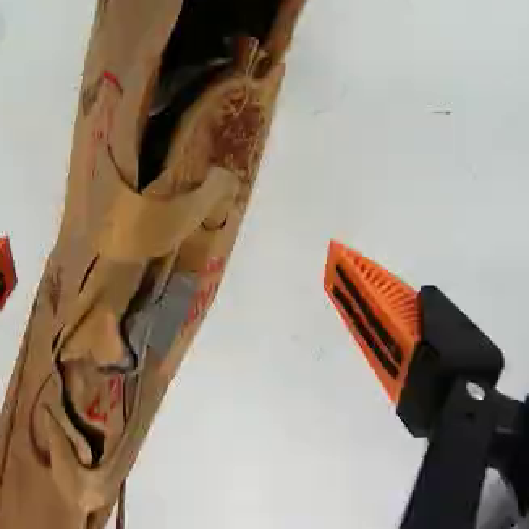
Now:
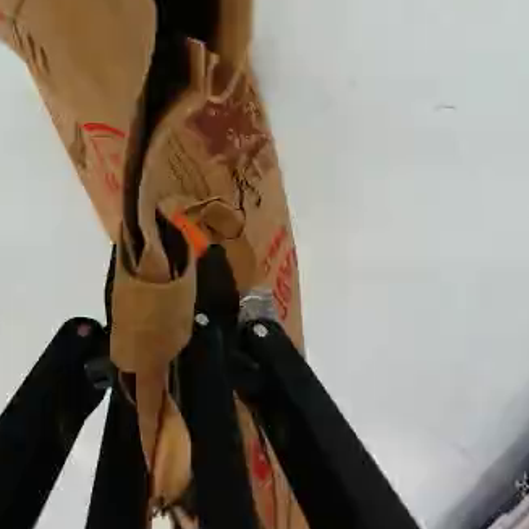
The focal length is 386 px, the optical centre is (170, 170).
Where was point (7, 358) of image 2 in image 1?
[2, 370]
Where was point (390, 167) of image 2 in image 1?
[386, 174]
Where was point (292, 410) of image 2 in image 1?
on the gripper
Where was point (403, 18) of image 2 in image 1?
[396, 24]
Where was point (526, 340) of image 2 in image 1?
[528, 349]
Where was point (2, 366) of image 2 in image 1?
out of view
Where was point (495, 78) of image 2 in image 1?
[491, 83]
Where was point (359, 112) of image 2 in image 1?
[353, 119]
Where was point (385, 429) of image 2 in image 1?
[386, 440]
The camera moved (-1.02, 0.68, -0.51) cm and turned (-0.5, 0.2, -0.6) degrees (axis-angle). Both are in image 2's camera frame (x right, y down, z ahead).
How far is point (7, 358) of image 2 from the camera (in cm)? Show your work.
Match in image 1: (2, 370)
Lens distortion: small
Corrected for the turn = (2, 370) rotated by (0.5, -0.2, 0.6) degrees = (-1, 364)
Parallax in x = -1 - 7 = -8 px, too small to triangulate
Depth by eye: about 55.3 cm
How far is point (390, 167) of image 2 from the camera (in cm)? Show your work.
Match in image 1: (386, 174)
Lens distortion: small
Corrected for the turn = (386, 174) rotated by (0.5, -0.2, 0.6) degrees = (384, 173)
Parallax in x = 384 - 390 = -6 px, too small to triangulate
Depth by eye: about 41.4 cm
